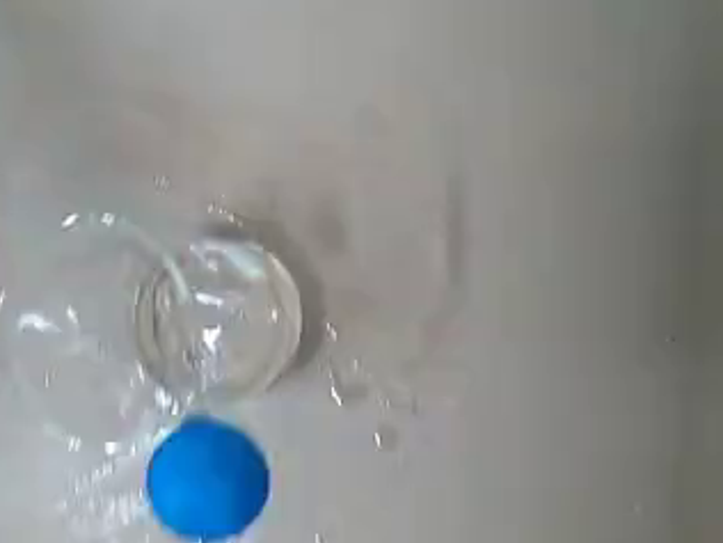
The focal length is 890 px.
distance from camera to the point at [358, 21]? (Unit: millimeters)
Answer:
Roughly 433 millimeters
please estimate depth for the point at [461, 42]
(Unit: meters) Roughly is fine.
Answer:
Roughly 0.42 meters
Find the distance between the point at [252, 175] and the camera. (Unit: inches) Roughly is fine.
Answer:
Roughly 18 inches
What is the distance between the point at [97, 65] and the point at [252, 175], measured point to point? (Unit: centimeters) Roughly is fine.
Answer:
Roughly 11 centimeters
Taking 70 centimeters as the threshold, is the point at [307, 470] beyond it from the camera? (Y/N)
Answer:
N
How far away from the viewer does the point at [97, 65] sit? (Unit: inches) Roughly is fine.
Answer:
Roughly 19 inches
